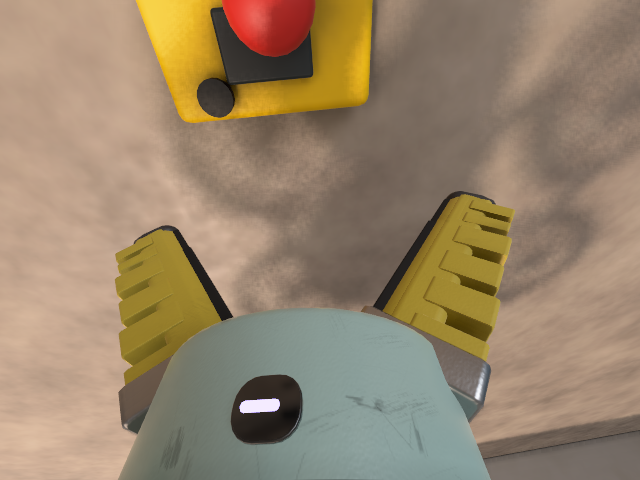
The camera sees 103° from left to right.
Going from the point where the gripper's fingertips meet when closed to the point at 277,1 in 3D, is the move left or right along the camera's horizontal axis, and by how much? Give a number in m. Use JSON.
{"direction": "left", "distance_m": 0.026}

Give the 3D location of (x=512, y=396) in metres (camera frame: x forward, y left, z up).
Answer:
(1.127, -0.857, -0.697)

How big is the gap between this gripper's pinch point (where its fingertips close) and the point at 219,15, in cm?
24.5

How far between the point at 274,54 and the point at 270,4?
3.2 cm

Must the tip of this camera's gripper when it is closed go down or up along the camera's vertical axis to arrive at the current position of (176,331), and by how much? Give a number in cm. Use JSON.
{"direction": "down", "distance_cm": 2.6}

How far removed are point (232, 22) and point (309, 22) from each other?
5.8 centimetres

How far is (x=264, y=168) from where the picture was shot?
0.372 meters

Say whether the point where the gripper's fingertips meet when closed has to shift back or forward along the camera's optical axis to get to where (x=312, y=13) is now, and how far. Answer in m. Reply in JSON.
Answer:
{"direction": "forward", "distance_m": 0.076}

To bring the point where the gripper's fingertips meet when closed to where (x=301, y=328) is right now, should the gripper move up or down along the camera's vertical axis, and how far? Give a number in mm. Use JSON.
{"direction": "down", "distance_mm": 17}

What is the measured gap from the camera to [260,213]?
16.38 inches

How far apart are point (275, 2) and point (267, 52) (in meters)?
0.033

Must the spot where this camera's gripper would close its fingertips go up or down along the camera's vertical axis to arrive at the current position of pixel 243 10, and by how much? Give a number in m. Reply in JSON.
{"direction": "up", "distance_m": 0.162}

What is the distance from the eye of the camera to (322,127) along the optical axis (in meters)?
0.347

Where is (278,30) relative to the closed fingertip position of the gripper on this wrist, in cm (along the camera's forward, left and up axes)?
(7.2, 2.7, 15.5)

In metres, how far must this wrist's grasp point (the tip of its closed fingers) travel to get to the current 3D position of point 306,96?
0.228

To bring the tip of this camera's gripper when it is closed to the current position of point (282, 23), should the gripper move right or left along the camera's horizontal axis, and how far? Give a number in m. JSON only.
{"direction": "left", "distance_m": 0.024}

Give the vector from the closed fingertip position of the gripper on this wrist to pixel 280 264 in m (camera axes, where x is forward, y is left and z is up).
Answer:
(0.370, 0.072, -0.049)

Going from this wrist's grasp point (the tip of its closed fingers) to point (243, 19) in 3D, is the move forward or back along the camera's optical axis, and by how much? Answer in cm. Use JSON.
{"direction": "forward", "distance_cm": 6.7}

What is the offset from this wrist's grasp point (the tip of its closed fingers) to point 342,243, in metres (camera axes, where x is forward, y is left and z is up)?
(0.357, -0.046, -0.008)

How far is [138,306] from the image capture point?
74mm
